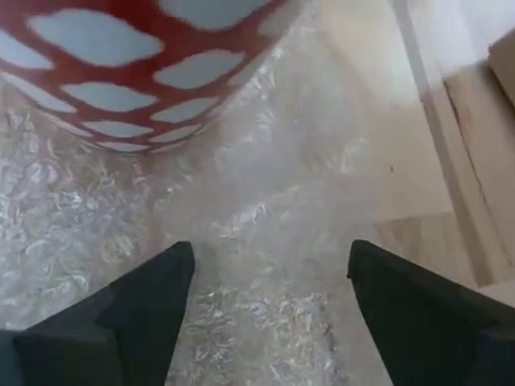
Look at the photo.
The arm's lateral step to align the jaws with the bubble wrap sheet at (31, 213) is 7.1 cm to the left.
